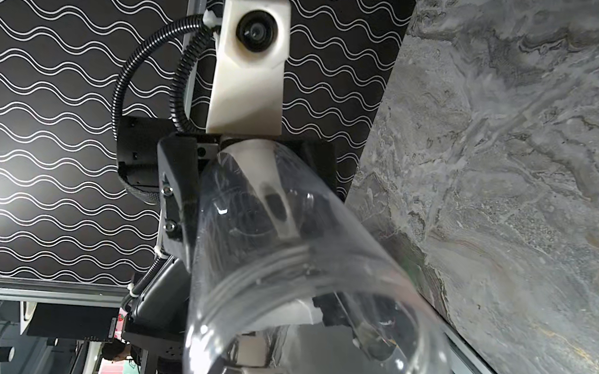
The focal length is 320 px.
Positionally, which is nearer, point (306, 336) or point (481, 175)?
point (306, 336)

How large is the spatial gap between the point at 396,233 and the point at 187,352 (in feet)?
1.803

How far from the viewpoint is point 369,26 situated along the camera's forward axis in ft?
2.297

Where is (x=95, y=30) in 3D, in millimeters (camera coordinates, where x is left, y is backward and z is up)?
(348, -520, 247)

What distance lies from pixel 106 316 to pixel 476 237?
81.9 centimetres

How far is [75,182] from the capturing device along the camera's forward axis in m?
0.577

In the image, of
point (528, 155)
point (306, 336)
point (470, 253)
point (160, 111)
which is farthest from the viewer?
point (160, 111)

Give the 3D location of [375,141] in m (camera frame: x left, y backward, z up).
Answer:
(-0.149, -0.688, 0.083)

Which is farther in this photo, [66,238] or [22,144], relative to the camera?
[66,238]

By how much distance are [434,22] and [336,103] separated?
21.8 centimetres

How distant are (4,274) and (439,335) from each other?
2.738 feet

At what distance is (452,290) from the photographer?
462 mm

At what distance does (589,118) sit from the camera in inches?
14.36

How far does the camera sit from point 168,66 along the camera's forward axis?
576 mm

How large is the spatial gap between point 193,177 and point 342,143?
0.636m

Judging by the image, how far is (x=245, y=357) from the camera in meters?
0.078

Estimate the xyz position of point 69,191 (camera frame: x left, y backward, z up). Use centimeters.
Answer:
(45.7, -57.8, -0.9)

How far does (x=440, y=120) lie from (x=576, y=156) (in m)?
0.197

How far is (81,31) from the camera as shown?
20.18 inches

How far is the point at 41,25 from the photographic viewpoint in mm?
490

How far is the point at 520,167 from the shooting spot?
1.361 ft

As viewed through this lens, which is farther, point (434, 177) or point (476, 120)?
point (434, 177)

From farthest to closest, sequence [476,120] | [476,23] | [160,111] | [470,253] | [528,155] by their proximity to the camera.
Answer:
[160,111]
[476,23]
[476,120]
[470,253]
[528,155]
